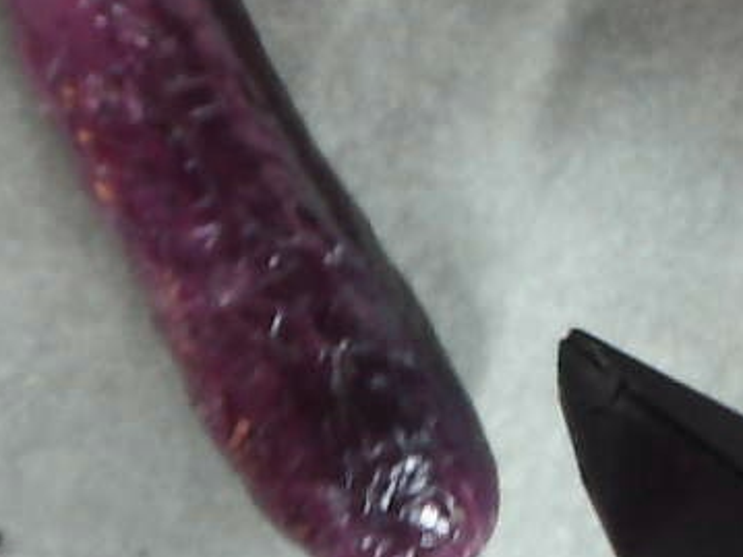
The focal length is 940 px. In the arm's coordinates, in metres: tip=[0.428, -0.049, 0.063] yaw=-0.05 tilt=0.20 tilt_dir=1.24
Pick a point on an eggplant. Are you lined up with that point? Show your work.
Eggplant: at (214, 174)
Going straight down, the gripper lands at: (264, 334)
Error right in the image ≈ -0.007 m
Error up in the image ≈ 0.026 m
Image right, in the arm's axes = (cos(yaw), sin(yaw)) = (cos(-0.05), sin(-0.05)) = (0.999, -0.050)
Image up, in the arm's axes = (-sin(yaw), cos(yaw)) = (0.050, 0.999)
Move = error right * image right + error up * image up = -0.007 * (0.999, -0.050) + 0.026 * (0.050, 0.999) = (-0.006, 0.026) m
Target = tip + move = (0.428, -0.049) + (-0.006, 0.026) = (0.422, -0.023) m
Distance to move = sqrt((-0.006)^2 + 0.026^2) = 0.027 m
Lined up (within 0.02 m)? 0.027 >= 0.02, so no
